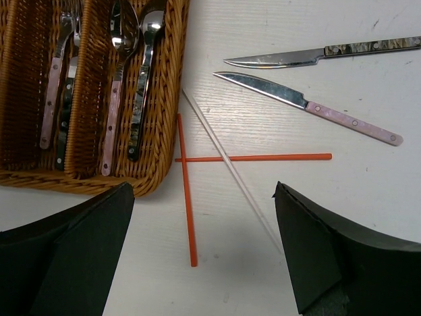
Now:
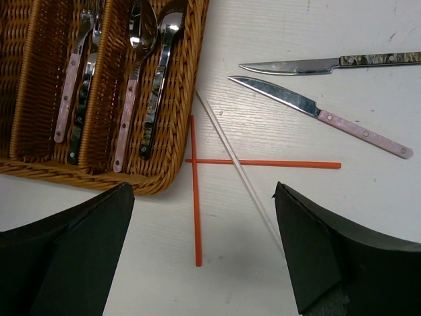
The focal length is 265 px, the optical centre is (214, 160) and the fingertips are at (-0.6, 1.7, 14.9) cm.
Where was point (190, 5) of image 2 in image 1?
[170, 2]
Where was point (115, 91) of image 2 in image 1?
[99, 94]
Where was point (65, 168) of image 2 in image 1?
[52, 174]
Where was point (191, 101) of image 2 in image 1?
[176, 99]
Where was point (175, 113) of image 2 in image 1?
[160, 112]
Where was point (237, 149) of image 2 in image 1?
[226, 146]
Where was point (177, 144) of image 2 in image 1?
[164, 143]
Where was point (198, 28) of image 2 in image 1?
[178, 25]
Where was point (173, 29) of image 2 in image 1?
[155, 27]
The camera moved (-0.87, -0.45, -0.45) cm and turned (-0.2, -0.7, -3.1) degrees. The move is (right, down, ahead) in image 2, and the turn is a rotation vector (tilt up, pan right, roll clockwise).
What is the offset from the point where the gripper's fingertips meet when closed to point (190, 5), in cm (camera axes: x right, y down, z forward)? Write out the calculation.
In image 1: (170, 2)
Lens distortion: small
Without the rotation = (170, 2) rotated by (0.2, 0.7, 3.1) degrees = (182, -1)
Shift in x = 182 − 190 = -8 px, too small to triangulate
Depth by eye ≈ 27.7 cm
Right of the camera = (x − centre x) × depth / focal length = (190 − 214) × 27.7 / 265 = -2.5 cm
Down from the camera = (y − centre y) × depth / focal length = (5 − 160) × 27.7 / 265 = -16.2 cm
Offset = (right, down, depth) − fingertips = (-2.5, -16.2, 27.7) − (-0.6, 1.7, 14.9) = (-1.9, -17.9, 12.8) cm
Between the fingers? no
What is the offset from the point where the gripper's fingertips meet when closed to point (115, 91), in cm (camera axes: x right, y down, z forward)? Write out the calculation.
In image 1: (99, 94)
Lens distortion: small
Without the rotation = (99, 94) rotated by (0.2, 0.7, 3.1) degrees = (106, 87)
Shift in x = 106 − 115 = -9 px, too small to triangulate
Depth by eye ≈ 32.6 cm
Right of the camera ≈ -12.4 cm
Down from the camera ≈ -8.5 cm
Offset = (right, down, depth) − fingertips = (-12.4, -8.5, 32.6) − (-0.6, 1.7, 14.9) = (-11.8, -10.2, 17.7) cm
Between the fingers? no
